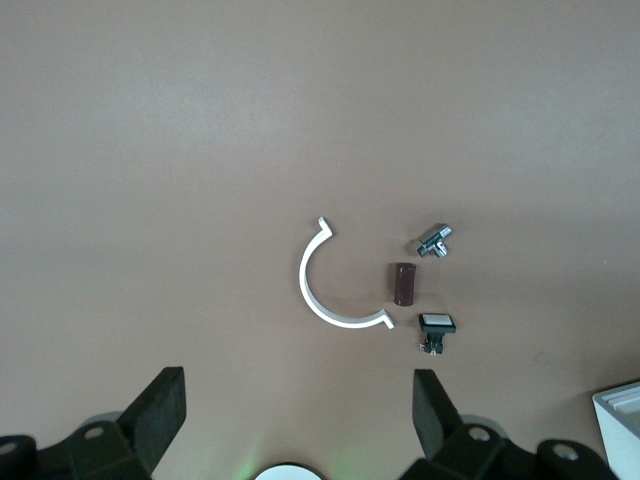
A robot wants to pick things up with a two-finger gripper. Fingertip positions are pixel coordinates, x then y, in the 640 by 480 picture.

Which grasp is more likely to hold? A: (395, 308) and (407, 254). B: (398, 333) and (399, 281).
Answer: A

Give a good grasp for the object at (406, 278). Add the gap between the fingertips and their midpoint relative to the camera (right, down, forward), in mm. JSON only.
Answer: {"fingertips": [[387, 282], [418, 282]], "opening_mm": 47, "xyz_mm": [122, 58, 593]}

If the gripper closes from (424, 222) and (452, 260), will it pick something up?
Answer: Yes

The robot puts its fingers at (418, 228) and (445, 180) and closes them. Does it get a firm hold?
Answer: No

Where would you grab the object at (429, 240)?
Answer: [[425, 227], [444, 259]]

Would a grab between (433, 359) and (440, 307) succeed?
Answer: Yes

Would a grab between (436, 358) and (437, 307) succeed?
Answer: Yes

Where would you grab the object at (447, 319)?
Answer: [[426, 308], [439, 357]]

